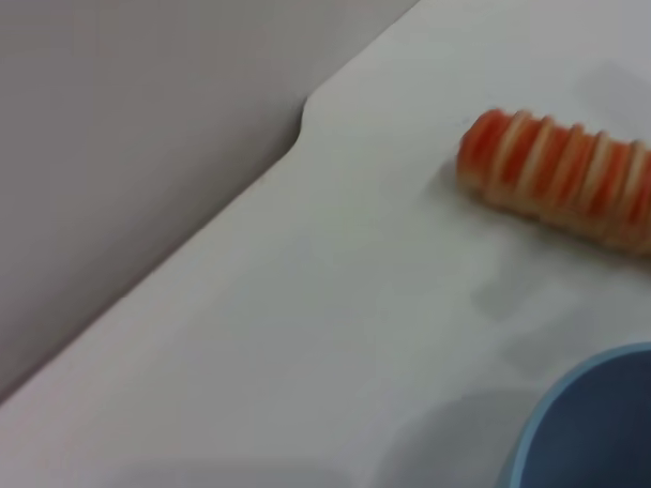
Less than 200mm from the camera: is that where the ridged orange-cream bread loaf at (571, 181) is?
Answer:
nope
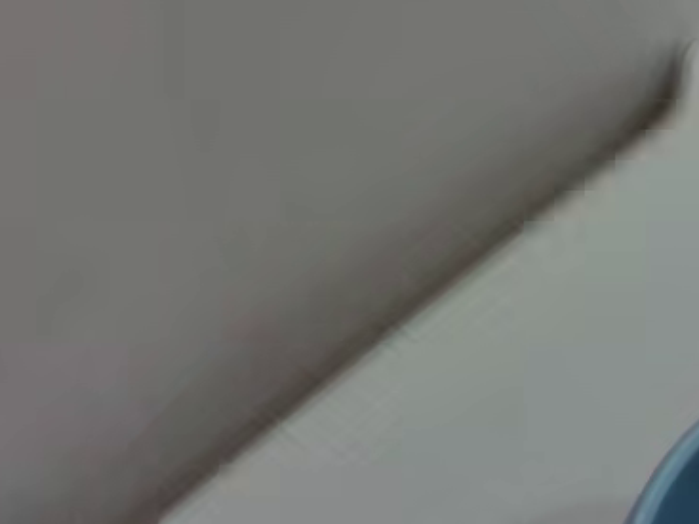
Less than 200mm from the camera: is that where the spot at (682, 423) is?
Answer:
nope
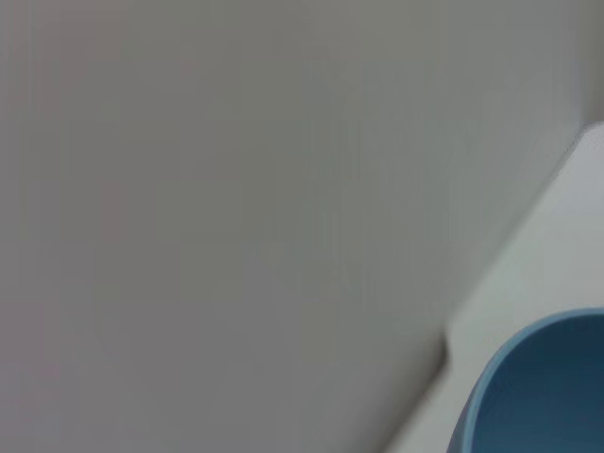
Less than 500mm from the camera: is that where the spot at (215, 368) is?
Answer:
yep
